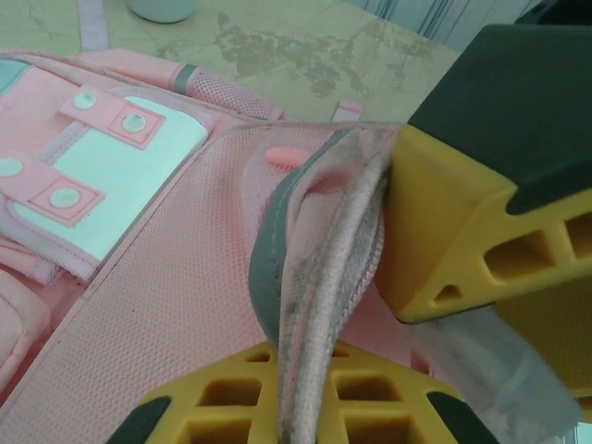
camera-nearest of point (251, 190) and point (79, 388)	Point (79, 388).
camera proximity point (95, 375) vs point (240, 50)	Point (95, 375).
dist point (251, 190) to point (122, 257)	72 mm.
camera range to point (112, 258)	172 mm.
